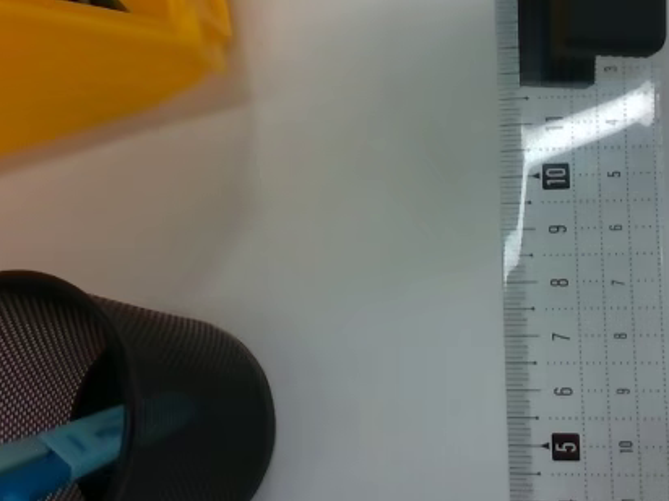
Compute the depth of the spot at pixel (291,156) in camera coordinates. 37.0 centimetres.
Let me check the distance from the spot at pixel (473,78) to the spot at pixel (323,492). 15.5 centimetres.
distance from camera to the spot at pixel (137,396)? 26.3 centimetres.
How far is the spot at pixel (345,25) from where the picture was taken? 37.4 centimetres.
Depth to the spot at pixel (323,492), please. 34.2 centimetres.
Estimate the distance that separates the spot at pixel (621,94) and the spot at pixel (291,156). 16.0 centimetres.
